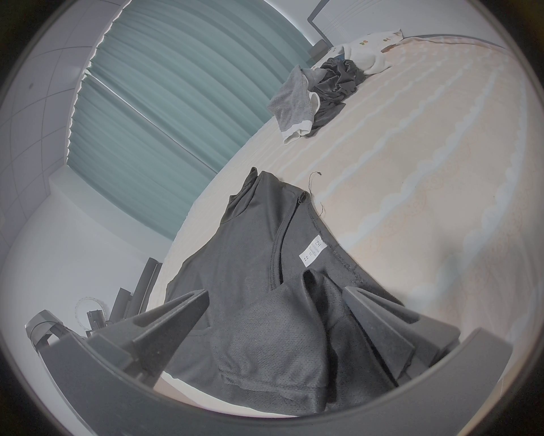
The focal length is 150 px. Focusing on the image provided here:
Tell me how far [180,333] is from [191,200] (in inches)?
81.92

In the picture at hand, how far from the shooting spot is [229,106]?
120.7 centimetres

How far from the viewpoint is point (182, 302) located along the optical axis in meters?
0.069

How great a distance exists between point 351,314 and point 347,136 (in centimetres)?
25.3

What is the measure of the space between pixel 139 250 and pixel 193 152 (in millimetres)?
1741

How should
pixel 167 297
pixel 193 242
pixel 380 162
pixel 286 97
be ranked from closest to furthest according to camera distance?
pixel 380 162 → pixel 286 97 → pixel 167 297 → pixel 193 242

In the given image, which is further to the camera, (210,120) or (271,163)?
(210,120)

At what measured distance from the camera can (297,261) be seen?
157 millimetres

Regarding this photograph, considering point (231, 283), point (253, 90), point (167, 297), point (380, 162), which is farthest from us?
point (253, 90)

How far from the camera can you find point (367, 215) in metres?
0.125

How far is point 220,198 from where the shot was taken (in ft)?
1.984

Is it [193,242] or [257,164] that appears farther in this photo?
[193,242]

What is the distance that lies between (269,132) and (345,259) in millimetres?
750

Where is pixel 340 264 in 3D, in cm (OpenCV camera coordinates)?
(6.1, 4.2, 11.8)

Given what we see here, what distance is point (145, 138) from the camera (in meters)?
1.211

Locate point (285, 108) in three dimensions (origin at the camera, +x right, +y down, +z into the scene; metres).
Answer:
(0.041, -0.317, 0.366)

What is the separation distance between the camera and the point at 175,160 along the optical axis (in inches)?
57.04

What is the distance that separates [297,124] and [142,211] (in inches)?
98.71

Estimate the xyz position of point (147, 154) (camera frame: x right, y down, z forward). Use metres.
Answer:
(-1.464, -0.739, 1.329)

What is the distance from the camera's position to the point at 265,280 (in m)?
0.171

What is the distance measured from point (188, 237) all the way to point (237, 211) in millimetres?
489

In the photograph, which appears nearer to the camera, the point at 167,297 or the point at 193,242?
the point at 167,297

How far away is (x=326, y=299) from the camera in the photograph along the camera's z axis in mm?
104
